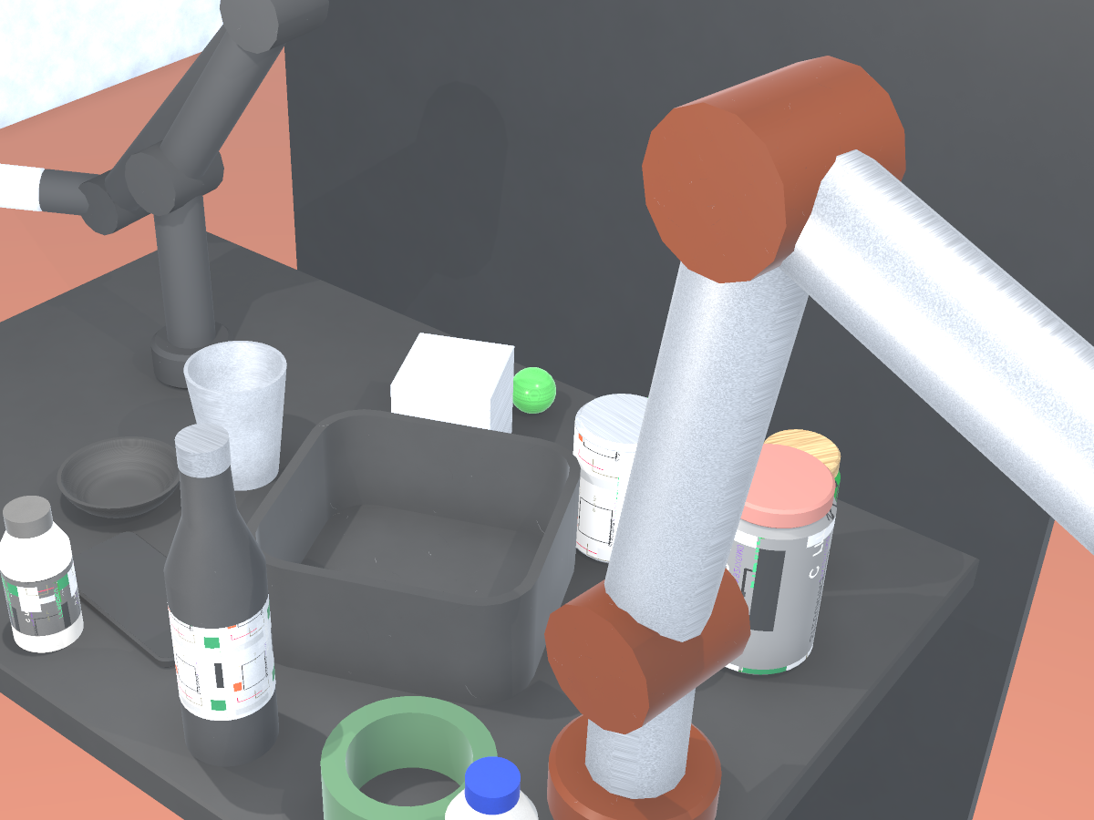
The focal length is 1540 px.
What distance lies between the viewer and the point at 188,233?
4.158ft

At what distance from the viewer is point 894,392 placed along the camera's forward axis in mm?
1334

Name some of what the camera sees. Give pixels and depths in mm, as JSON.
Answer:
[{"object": "jar", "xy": [783, 557], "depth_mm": 998}]

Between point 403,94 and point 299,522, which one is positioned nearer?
point 299,522

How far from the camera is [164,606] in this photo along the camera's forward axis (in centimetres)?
108.6

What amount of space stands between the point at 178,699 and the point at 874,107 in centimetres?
61.1

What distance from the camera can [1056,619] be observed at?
2.115 metres

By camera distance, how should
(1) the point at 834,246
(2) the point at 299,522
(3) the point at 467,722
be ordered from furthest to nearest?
(2) the point at 299,522 → (3) the point at 467,722 → (1) the point at 834,246

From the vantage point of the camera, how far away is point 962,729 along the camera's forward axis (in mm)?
1452

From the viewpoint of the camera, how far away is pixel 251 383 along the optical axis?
48.42 inches

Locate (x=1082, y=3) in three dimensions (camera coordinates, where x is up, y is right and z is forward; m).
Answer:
(0.289, 0.380, 1.096)

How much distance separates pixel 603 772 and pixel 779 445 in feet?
0.853

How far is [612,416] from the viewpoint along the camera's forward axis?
3.691 ft

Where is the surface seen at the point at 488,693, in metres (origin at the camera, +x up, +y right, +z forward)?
(-0.188, -0.039, 1.023)

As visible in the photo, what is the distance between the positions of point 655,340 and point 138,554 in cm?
55.6

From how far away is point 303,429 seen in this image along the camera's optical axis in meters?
1.291

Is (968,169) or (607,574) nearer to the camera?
(607,574)

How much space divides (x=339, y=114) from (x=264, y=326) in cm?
29.1
